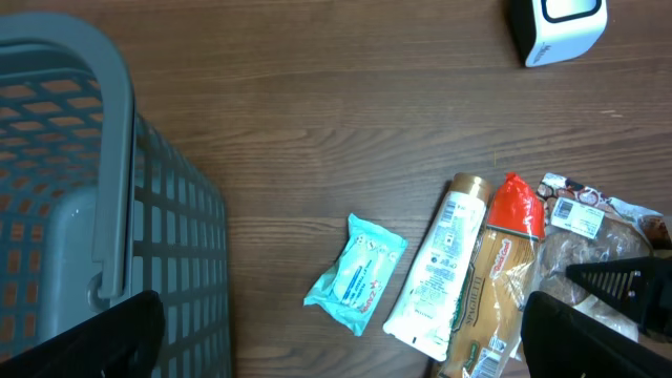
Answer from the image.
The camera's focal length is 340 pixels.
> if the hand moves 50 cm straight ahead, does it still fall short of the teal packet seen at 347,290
no
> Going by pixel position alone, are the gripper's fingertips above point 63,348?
yes
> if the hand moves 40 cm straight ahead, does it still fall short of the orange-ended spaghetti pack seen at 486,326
no
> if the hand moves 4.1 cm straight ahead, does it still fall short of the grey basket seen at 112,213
yes
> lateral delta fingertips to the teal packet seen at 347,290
right by 11 mm
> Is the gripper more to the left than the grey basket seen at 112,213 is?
no
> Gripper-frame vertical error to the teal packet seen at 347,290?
down by 210 mm
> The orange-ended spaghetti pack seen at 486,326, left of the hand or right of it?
right
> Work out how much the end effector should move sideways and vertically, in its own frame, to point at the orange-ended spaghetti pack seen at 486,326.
right by 160 mm, down by 218 mm
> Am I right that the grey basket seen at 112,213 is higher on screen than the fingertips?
yes
